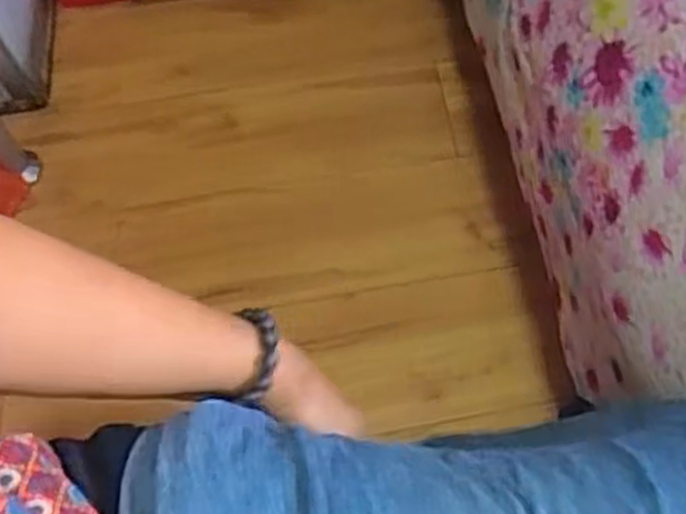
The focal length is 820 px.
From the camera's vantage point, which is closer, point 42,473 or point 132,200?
point 42,473

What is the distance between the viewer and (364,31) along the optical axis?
44.08 inches

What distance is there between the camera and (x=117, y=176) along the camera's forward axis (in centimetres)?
109.3

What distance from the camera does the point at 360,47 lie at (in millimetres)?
1113

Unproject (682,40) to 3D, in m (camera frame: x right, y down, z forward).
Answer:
(0.235, -0.149, 0.533)

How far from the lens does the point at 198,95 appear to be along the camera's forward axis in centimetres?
113.0

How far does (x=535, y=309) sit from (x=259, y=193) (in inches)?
14.66

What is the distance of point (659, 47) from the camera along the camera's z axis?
1.788ft

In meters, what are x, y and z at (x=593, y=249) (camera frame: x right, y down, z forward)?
(0.192, -0.005, 0.616)

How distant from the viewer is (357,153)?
104.1 cm

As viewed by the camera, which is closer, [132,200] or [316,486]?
[316,486]

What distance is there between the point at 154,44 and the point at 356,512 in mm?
943

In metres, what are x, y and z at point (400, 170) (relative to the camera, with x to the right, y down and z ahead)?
(0.073, -0.109, 1.016)

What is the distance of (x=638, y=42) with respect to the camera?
22.00 inches

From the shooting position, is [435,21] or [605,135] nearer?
[605,135]

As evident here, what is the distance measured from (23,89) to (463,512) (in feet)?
3.08

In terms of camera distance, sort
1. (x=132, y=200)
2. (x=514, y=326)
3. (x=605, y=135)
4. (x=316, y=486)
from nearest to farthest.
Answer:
(x=316, y=486)
(x=605, y=135)
(x=514, y=326)
(x=132, y=200)

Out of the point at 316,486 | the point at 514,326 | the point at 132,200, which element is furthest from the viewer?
the point at 132,200

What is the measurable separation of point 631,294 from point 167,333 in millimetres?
312

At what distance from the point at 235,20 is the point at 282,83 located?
0.14 metres

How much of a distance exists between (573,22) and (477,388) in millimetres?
433

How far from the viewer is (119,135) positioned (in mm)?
1121

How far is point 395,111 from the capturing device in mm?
1068
